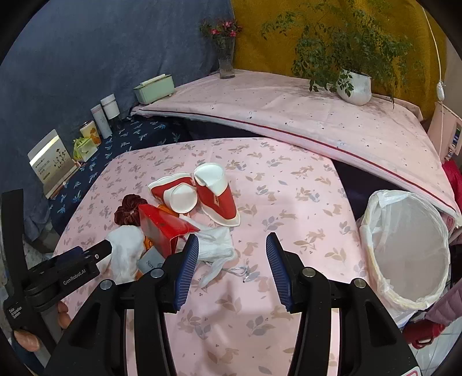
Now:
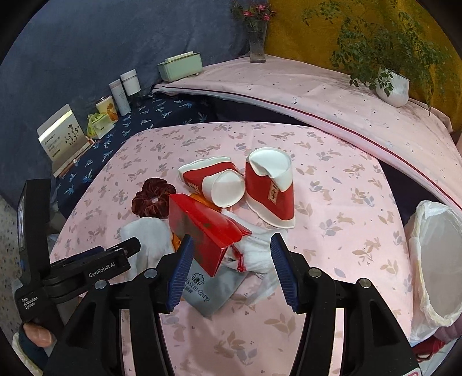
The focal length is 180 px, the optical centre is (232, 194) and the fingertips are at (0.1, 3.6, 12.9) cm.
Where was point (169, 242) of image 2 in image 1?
[141, 243]
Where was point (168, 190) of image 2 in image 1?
[141, 203]
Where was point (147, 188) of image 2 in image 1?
[125, 203]
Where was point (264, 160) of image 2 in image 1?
[203, 174]
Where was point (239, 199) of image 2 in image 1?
[194, 206]
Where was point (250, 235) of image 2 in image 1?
[197, 231]
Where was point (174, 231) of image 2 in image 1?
[146, 234]
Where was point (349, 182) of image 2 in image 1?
[295, 183]
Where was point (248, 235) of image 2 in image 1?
[195, 232]
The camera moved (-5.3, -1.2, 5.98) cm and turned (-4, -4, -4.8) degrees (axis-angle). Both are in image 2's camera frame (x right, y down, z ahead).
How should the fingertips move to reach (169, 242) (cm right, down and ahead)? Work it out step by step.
In image 1: (141, 243)
Lens distortion: too large to triangulate
Depth by eye ≈ 22.3 cm
Right of the camera ≈ -8.4 cm
Down from the camera ≈ 6.4 cm
Offset = (right, down, depth) - fingertips = (-8.4, 6.4, 22.3) - (0.1, 3.6, 12.9) = (-8.5, 2.8, 9.4) cm
Is that point where the fingertips would close? no
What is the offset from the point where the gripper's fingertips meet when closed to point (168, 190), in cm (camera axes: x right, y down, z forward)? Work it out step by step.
In image 1: (141, 203)
Lens distortion: too large to triangulate
Depth by eye ≈ 26.2 cm
Right of the camera ≈ -9.6 cm
Down from the camera ≈ -0.6 cm
Offset = (right, down, depth) - fingertips = (-9.6, -0.6, 26.2) - (0.1, 3.6, 12.9) = (-9.7, -4.2, 13.3) cm
Is that point where the fingertips would close? no
